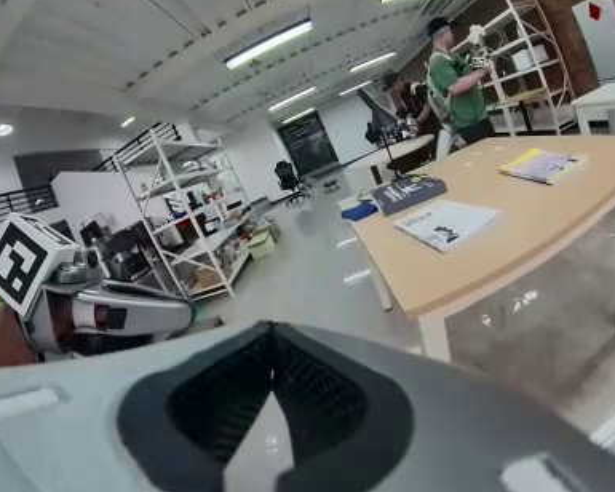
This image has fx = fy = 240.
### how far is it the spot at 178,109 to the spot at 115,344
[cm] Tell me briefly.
Measured in 3D, the distance from the spot at 178,109 to the spot at 115,344 is 441.6cm.

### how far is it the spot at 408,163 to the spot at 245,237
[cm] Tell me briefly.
Measured in 3D, the distance from the spot at 408,163 to the spot at 245,237 is 256.1cm.

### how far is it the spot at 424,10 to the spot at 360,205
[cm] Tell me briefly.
Measured in 3D, the distance from the spot at 424,10 to the spot at 360,205 is 479.5cm.

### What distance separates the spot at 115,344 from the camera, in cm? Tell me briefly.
Seen from the camera, the spot at 115,344 lies at a depth of 17.0cm.

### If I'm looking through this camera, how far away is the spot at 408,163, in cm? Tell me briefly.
From where the picture was taken, the spot at 408,163 is about 301.3cm away.

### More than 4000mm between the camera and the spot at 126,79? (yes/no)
No

